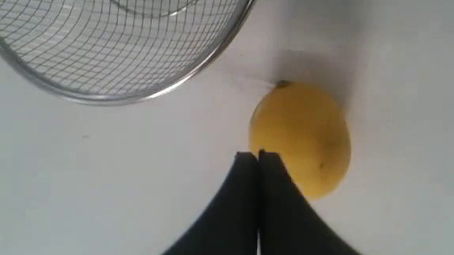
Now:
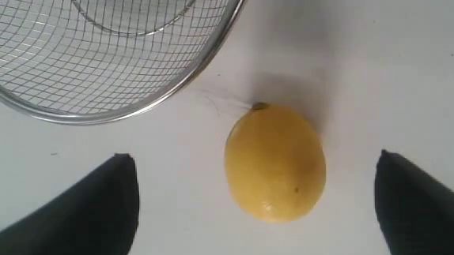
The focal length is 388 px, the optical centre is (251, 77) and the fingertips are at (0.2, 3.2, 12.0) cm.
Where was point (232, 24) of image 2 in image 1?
[254, 1]
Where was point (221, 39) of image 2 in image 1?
[243, 16]
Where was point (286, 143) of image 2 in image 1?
[311, 120]
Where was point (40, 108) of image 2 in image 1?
[70, 89]
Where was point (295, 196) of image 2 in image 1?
[321, 171]
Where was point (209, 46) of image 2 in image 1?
[231, 24]
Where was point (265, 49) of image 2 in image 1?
[288, 27]
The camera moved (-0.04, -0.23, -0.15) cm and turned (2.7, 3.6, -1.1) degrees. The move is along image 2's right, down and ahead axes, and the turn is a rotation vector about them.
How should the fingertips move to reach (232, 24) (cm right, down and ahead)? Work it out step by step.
In image 1: (254, 1)
Lens distortion: small
Without the rotation = (254, 1) rotated by (-2.7, -3.6, 1.1) degrees = (231, 20)
Parallax in y = 20 - 24 = -4 px, too small to triangulate
Estimated depth: about 18.9 cm
Right of the camera = (x - centre x) * depth / focal length = (232 - 251) * 18.9 / 388 = -0.9 cm
Down from the camera = (y - centre y) * depth / focal length = (24 - 77) * 18.9 / 388 = -2.6 cm
Offset = (right, down, depth) - fingertips = (-0.9, -2.6, 18.9) - (0.2, 3.2, 12.0) = (-1.1, -5.8, 6.9) cm
Is that point where the fingertips would close? no
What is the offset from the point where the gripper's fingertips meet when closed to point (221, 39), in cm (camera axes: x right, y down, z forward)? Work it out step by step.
In image 1: (243, 16)
Lens distortion: small
Without the rotation = (243, 16) rotated by (-2.7, -3.6, 1.1) degrees = (220, 34)
Parallax in y = 34 - 39 = -5 px, too small to triangulate
Estimated depth: about 18.9 cm
Right of the camera = (x - centre x) * depth / focal length = (221 - 251) * 18.9 / 388 = -1.5 cm
Down from the camera = (y - centre y) * depth / focal length = (39 - 77) * 18.9 / 388 = -1.9 cm
Offset = (right, down, depth) - fingertips = (-1.5, -1.9, 18.9) - (0.2, 3.2, 12.0) = (-1.7, -5.1, 6.9) cm
Is that point where the fingertips would close? no
